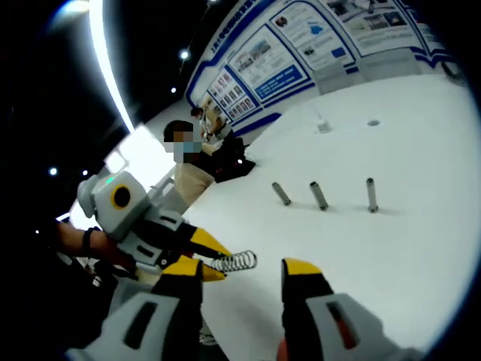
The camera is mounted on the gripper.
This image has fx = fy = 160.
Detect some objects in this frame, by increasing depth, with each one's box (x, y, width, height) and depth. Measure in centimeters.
1. gray metal cylinder: [366, 178, 13, 35]; 16.8 cm
2. gray metal cylinder: [310, 181, 18, 30]; 22.4 cm
3. gray metal cylinder: [272, 182, 19, 24]; 31.5 cm

